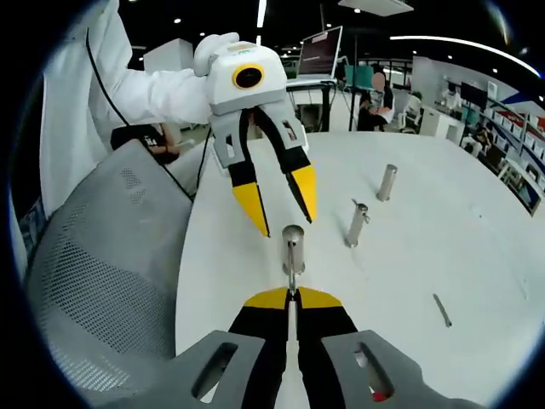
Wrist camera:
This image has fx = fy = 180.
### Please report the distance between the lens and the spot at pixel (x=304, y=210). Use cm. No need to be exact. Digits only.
16

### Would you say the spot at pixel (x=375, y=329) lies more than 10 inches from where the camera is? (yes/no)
no

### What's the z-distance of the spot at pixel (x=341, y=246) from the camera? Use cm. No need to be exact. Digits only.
22

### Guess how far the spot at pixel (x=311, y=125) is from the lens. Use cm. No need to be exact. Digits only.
248

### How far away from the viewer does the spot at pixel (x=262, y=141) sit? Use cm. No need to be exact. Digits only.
51

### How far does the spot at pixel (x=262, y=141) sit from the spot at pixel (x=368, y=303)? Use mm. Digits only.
485

